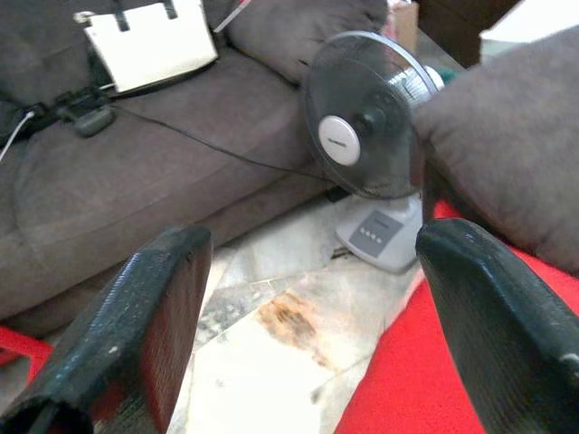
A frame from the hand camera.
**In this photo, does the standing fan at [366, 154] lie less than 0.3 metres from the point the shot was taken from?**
no

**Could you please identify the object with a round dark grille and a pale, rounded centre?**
It is an electric fan.

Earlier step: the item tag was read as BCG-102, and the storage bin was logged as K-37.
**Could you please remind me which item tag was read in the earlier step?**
BCG-102

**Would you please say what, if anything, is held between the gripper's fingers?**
The gripper is not holding anything; its fingers are open.

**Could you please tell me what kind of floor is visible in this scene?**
A light, marble-like floor

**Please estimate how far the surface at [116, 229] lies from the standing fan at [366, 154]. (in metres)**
0.551 metres

